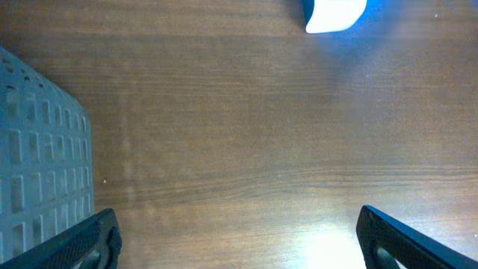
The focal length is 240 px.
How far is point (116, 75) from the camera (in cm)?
38.3
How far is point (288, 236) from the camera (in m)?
0.40
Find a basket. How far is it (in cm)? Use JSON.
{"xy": [41, 164], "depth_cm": 22.7}
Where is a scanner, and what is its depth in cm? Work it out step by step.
Pixel: (336, 14)
Opposite edges: (305, 16), (360, 16)
Size in the image = 360 − 305 = 55 px
Actual size ≈ 9.1 cm
Distance = focal length × actual size / size in the image = 240 × 9.1 / 55 = 39.7 cm
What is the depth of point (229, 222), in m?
0.39
